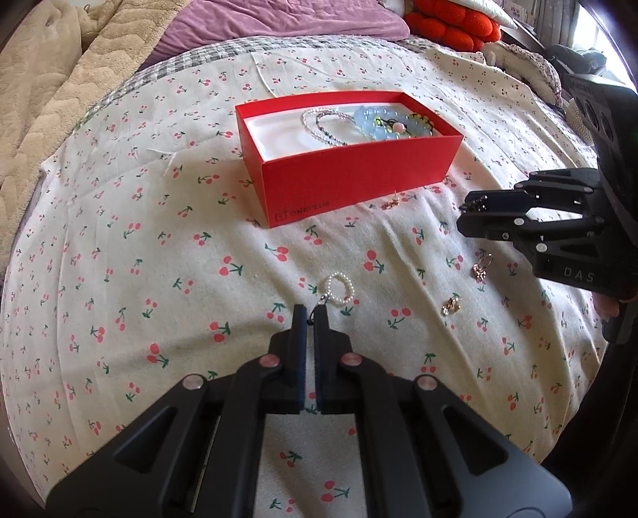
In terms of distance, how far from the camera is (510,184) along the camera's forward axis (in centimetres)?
21.3

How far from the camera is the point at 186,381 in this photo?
0.214 feet

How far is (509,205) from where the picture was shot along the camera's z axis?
133mm

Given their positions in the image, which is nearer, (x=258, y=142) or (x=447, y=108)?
(x=258, y=142)

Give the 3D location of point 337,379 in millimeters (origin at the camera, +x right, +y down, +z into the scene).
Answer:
(10, 42, 73)

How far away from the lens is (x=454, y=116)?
0.919 feet

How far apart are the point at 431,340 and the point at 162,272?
0.184 meters

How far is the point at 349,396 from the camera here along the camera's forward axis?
0.066 m

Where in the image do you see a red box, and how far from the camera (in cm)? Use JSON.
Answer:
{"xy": [359, 183], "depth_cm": 16.9}

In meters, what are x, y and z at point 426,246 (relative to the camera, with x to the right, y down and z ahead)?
(0.089, -0.004, 0.170)

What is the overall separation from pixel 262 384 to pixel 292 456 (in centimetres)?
7.1

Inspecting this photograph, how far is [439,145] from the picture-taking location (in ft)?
0.542

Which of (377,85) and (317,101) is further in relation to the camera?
(377,85)

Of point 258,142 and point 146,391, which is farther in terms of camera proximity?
point 258,142

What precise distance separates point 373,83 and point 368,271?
0.984 ft

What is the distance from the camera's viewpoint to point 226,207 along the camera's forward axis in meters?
0.172

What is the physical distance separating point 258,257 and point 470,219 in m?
0.145

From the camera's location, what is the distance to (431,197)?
0.636 feet

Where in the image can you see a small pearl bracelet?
[339, 288]
